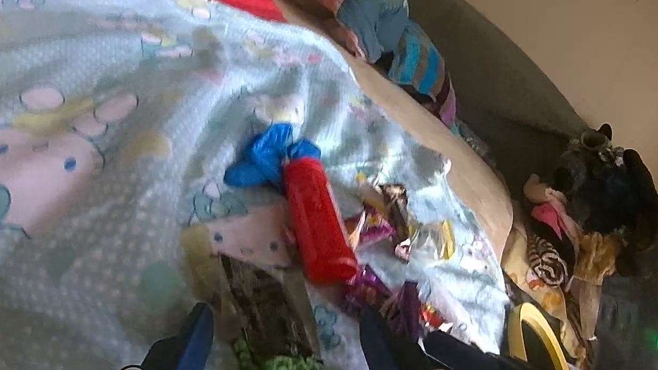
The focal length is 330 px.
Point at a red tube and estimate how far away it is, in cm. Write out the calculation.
Location: (327, 254)
Edges: (294, 229), (338, 213)
Apparent size = √((338 - 294)² + (229 - 213)²) = 47 px
Actual size ≈ 2.9 cm
Depth = focal length · actual size / apparent size = 330 · 2.9 / 47 = 20.4 cm
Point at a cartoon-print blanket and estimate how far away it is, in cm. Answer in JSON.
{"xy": [45, 143], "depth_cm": 13.9}
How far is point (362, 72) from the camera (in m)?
0.86
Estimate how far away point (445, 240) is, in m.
0.26
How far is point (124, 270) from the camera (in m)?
0.13
